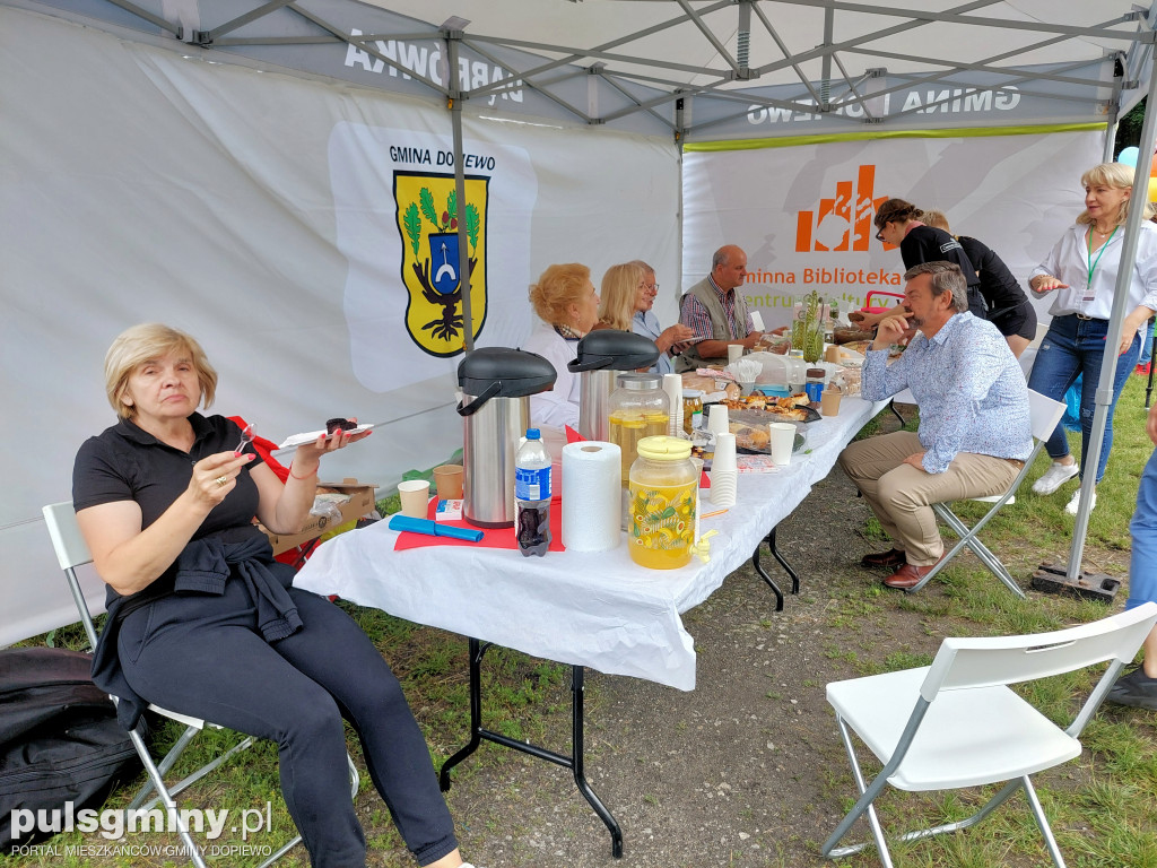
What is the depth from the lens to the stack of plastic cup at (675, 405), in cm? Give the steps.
Edges: (671, 373), (677, 436)
True size parallel to the image plane: about 19.9 cm
Size in pixels = sqrt((677 - 671)^2 + (436 - 373)^2) = 63 px
Focal length: about 750 px
Depth = focal length * true size / size in pixels = 750 * 19.9 / 63 = 236.9 cm
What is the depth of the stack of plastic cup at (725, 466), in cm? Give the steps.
Edges: (725, 432), (722, 507)
True size parallel to the image plane: about 20.5 cm
Size in pixels = sqrt((725 - 722)^2 + (507 - 432)^2) = 75 px
Depth = focal length * true size / size in pixels = 750 * 20.5 / 75 = 205.0 cm
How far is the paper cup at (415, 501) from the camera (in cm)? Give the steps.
Edges: (414, 479), (414, 517)
True size parallel to the image plane: about 9.9 cm
Size in pixels = 517 - 479 = 38 px
Depth = focal length * true size / size in pixels = 750 * 9.9 / 38 = 195.4 cm
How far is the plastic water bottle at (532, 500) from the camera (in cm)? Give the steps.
Edges: (531, 427), (531, 556)
True size parallel to the image plane: about 28.6 cm
Size in pixels = 556 - 427 = 129 px
Depth = focal length * true size / size in pixels = 750 * 28.6 / 129 = 166.3 cm
